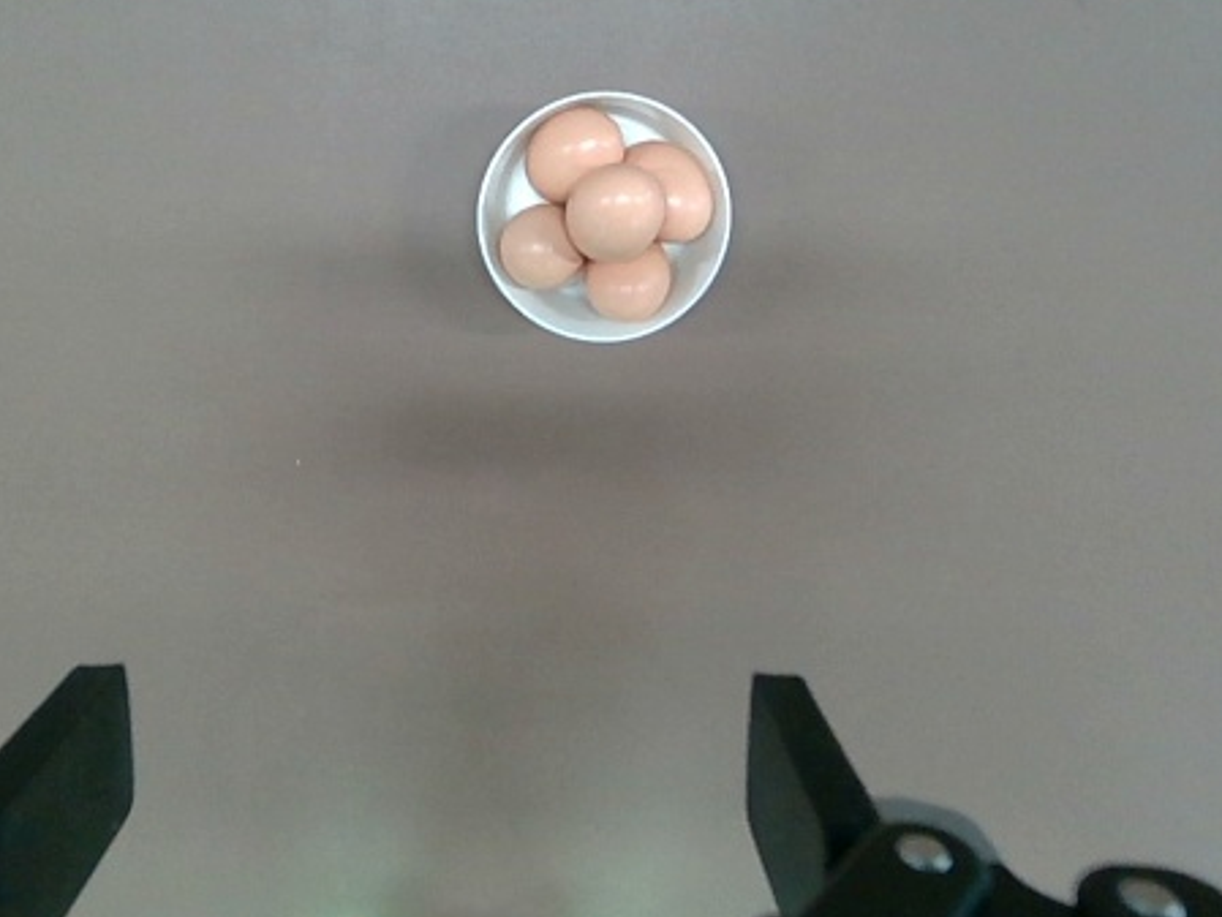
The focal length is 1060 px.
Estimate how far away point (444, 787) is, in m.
0.629
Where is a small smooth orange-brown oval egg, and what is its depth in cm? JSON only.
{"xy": [575, 142], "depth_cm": 48.6}
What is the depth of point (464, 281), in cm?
55.4
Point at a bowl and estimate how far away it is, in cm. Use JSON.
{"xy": [562, 308], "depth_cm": 51.4}
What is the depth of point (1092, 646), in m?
0.600
